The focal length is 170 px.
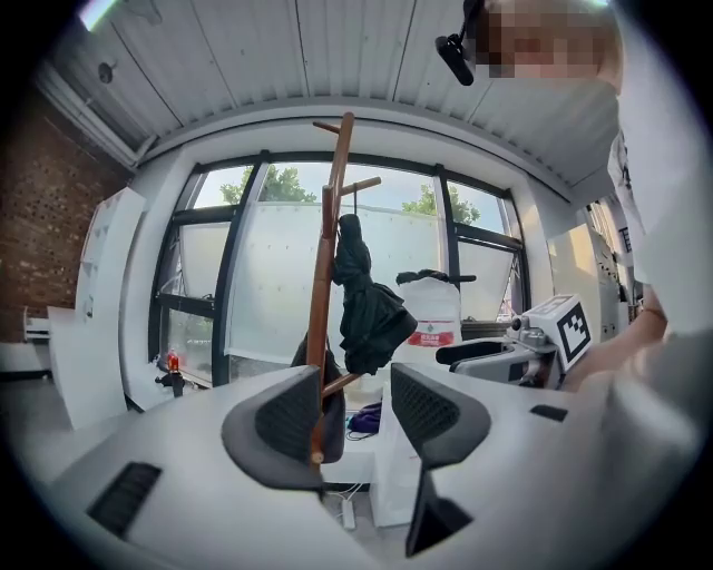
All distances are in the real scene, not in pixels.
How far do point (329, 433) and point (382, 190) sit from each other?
1.561 meters

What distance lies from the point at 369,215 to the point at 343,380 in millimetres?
1250

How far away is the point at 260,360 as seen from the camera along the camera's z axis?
1.083 m

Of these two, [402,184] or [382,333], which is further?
[402,184]

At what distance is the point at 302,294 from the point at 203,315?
0.834m

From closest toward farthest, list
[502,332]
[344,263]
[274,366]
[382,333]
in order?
1. [382,333]
2. [344,263]
3. [274,366]
4. [502,332]

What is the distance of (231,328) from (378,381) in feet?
4.002

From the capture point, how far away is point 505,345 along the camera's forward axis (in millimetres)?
181

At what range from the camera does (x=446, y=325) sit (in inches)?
22.84

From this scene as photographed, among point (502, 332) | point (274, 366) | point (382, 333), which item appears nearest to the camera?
point (382, 333)

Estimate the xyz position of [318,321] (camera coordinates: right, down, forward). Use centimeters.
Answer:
(-6.4, 6.1, 26.9)

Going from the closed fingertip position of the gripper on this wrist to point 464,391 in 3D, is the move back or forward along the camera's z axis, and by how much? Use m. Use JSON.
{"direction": "back", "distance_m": 0.059}

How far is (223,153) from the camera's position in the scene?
1163 millimetres

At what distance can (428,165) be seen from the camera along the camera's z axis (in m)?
1.322

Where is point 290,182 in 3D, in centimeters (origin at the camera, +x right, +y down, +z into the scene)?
(-59.9, -92.3, 131.1)

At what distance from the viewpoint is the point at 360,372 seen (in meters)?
0.266

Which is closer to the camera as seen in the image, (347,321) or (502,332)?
(347,321)

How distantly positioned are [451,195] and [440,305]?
134.8 cm

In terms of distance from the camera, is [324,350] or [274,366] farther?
[274,366]

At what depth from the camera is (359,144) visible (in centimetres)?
119.4

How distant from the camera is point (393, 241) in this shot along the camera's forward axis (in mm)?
1262

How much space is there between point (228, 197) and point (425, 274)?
6.027 ft

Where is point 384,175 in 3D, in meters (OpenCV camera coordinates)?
(0.255, -0.997, 1.359)

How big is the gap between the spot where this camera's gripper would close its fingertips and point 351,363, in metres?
0.174

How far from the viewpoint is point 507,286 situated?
1369 millimetres

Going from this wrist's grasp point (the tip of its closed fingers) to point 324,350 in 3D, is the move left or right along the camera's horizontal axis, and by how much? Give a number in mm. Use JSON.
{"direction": "left", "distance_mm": 62}

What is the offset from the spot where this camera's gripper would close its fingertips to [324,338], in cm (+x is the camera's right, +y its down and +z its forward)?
(-6.2, 3.9, 16.2)
